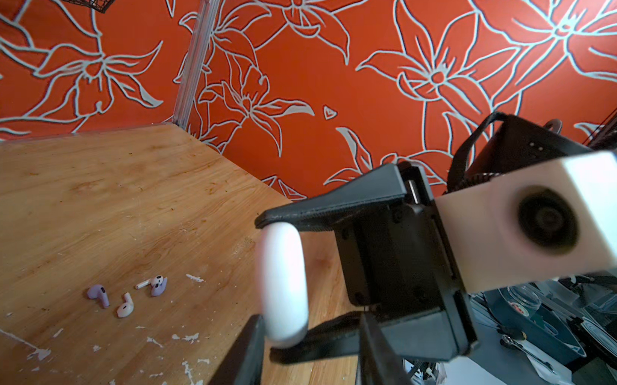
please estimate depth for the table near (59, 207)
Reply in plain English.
400 millimeters, roughly.
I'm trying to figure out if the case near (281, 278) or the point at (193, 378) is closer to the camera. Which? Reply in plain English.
The case near (281, 278).
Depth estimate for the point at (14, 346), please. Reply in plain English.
It's 264 millimeters away.
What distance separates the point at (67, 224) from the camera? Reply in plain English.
385 millimeters or so.
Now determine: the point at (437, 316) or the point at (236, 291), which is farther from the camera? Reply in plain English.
It would be the point at (236, 291).
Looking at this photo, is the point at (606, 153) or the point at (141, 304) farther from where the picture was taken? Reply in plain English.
The farther one is the point at (141, 304).
